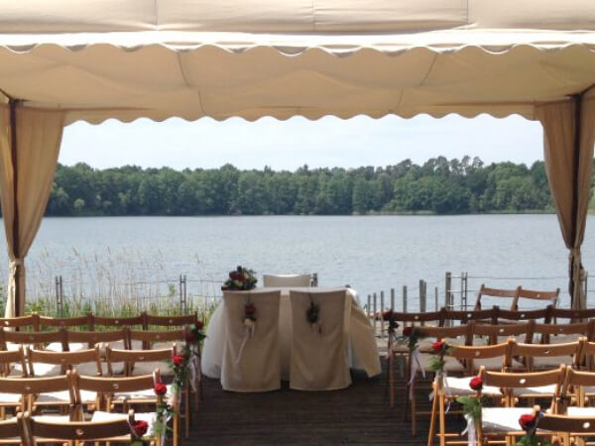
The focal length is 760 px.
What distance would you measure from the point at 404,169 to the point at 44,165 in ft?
58.0

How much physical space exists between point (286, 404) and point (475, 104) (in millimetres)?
3921

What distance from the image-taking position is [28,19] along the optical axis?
5344 mm

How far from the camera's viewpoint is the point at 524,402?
6.31m

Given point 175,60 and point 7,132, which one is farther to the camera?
point 7,132

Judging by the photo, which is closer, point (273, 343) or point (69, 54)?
point (69, 54)

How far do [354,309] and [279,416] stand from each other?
4.85 ft

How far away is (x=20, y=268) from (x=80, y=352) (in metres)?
3.12

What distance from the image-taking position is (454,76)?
6.55 m

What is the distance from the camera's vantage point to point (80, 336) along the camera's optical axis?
5.18 meters

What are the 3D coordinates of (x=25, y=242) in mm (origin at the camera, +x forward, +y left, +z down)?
(7289, 2622, 186)

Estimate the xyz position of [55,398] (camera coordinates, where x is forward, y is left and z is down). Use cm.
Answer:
(485, 155, 113)

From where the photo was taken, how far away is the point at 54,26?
5355 mm

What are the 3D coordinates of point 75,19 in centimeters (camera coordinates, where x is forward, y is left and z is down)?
(536, 157, -144)

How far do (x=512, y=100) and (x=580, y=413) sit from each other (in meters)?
4.50

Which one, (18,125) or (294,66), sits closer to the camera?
(294,66)

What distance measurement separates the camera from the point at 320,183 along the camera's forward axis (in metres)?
23.9

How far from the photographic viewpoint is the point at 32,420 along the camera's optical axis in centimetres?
334

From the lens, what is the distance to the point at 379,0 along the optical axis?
545cm

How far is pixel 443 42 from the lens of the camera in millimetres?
5191

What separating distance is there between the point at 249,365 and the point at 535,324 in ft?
8.38
